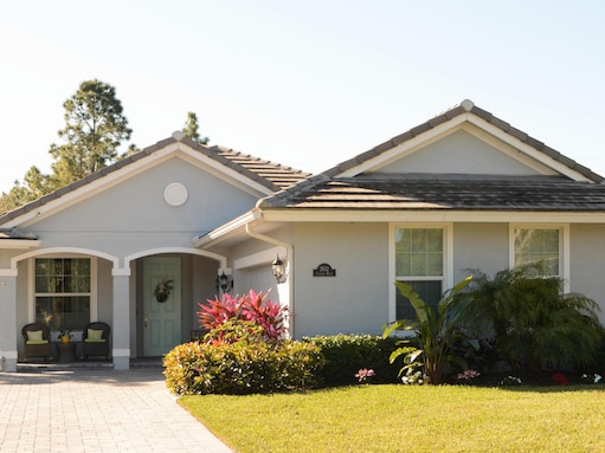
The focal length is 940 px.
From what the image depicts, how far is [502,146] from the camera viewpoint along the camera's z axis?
1726 cm

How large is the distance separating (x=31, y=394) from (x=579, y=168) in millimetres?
10496

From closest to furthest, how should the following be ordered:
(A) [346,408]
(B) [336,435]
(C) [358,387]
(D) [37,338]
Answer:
(B) [336,435] → (A) [346,408] → (C) [358,387] → (D) [37,338]

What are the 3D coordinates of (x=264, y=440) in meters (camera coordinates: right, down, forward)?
(-0.40, 2.24, 9.80)

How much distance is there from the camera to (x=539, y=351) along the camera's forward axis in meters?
14.2

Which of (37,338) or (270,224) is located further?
(37,338)

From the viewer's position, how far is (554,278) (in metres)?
15.2

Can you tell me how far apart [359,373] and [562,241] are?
450 centimetres

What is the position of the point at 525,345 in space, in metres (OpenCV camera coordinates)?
(3.44, 1.85, 14.41)

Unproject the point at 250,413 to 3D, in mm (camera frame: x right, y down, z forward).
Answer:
(-646, 2323, 11646)

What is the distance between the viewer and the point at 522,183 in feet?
55.5

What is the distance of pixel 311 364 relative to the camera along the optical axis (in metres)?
14.2

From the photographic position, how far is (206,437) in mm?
10452

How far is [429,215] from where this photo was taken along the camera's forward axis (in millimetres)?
15207

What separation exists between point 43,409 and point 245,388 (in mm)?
2874

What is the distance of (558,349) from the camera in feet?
46.6

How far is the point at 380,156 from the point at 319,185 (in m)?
1.51

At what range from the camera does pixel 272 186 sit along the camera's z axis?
21203mm

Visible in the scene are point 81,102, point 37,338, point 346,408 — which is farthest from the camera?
point 81,102

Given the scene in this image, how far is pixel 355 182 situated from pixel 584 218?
390cm

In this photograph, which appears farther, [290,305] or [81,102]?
[81,102]

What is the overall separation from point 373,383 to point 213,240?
575cm

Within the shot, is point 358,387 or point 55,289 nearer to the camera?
point 358,387
